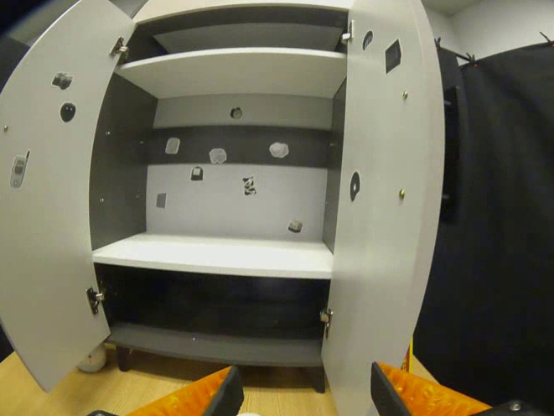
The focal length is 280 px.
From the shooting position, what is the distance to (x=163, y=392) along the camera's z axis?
0.404 metres

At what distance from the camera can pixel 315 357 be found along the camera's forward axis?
0.432 metres

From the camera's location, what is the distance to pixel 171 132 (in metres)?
0.737

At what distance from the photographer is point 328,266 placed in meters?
0.486

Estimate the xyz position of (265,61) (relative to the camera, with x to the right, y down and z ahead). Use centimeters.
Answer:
(-3.3, -36.6, 51.0)

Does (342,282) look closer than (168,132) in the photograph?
Yes

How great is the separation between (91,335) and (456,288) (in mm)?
1009

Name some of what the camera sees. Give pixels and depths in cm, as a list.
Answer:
- shoe cabinet [220,257]: 51.1 cm

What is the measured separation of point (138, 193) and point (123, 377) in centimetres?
55.4

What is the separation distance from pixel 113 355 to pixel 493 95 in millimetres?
1456

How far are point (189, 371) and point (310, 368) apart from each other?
28.2 cm

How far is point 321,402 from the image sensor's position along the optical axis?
1.337 ft

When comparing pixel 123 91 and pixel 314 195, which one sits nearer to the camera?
pixel 123 91

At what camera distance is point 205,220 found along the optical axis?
793 millimetres

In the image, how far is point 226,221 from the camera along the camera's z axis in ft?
2.619

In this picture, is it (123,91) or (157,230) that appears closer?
(123,91)

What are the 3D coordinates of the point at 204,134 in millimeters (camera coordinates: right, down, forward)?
(-214, -248, 749)

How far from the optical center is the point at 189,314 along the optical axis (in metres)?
0.571
